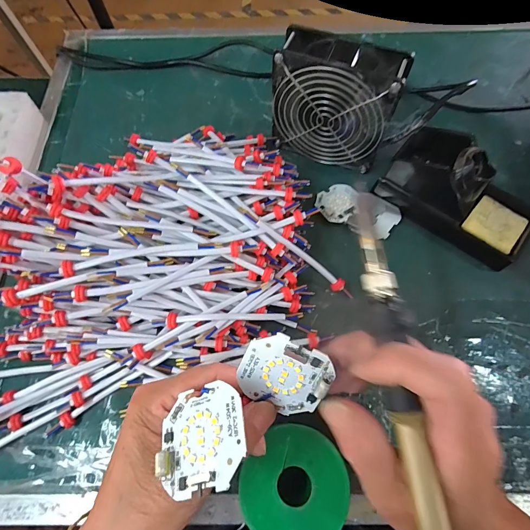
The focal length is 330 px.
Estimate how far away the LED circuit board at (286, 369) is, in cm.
17.6
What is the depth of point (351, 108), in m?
0.313
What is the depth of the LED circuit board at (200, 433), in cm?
15.8
